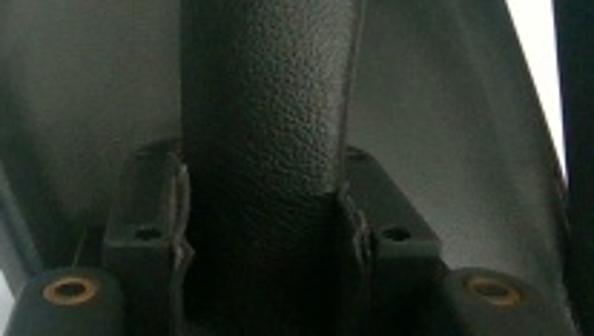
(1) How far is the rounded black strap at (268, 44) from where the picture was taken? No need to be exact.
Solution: I'd say 3 in.
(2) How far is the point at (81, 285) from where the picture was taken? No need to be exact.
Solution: I'd say 3 in.
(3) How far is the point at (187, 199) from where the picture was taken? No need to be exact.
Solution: I'd say 3 in.
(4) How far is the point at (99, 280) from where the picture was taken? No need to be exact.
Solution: I'd say 3 in.
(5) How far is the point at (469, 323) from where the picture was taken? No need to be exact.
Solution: I'd say 3 in.
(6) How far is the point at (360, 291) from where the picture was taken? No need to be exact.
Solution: I'd say 3 in.
